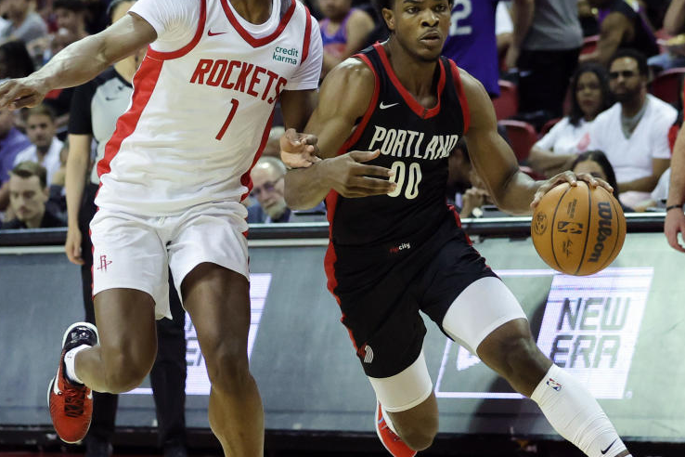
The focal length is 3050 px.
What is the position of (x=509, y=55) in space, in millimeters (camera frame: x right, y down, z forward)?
(1383, -1437, 25306)

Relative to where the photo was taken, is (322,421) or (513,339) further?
(322,421)

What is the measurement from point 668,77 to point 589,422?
13080 millimetres

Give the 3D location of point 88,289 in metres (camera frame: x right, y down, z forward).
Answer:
(-1.44, 0.34, 17.29)

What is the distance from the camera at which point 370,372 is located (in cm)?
1231

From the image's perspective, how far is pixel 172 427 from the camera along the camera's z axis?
17.0 meters

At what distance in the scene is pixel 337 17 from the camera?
2652cm

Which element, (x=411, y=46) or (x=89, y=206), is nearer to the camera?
(x=411, y=46)

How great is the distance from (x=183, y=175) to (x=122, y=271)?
429mm

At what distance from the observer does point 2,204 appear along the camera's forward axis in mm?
25611

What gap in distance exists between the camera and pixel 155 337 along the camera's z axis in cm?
1108

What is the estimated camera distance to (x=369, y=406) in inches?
686

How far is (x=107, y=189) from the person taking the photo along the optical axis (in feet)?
37.4

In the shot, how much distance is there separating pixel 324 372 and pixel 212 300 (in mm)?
7236

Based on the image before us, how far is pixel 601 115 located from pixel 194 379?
413 centimetres

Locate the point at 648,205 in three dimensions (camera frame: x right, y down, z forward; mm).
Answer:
(1872, -139, 18651)

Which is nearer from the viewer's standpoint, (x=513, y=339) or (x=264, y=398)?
(x=513, y=339)

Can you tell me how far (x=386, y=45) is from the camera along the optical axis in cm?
1183

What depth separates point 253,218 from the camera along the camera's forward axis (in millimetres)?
20555

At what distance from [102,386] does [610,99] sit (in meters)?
11.3

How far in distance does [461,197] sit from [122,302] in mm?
9353
